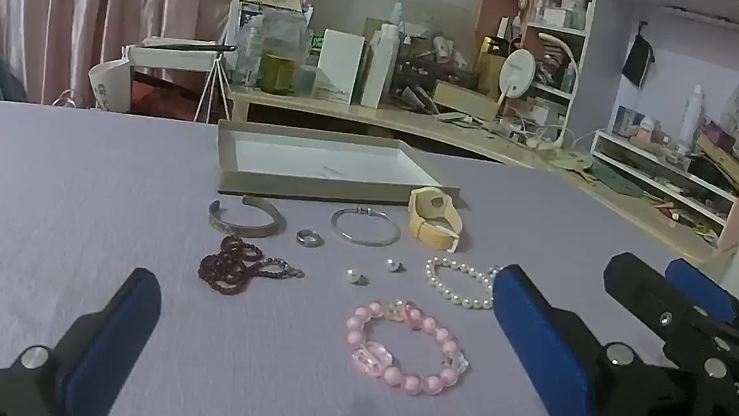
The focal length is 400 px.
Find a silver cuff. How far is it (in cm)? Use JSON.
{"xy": [244, 218], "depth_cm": 37.2}
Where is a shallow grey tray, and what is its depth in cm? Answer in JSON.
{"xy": [318, 186], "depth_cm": 43.4}
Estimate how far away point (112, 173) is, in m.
0.40
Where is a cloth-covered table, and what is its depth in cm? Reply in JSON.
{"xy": [5, 225], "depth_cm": 25.6}
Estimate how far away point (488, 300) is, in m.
0.30
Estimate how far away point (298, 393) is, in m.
0.20
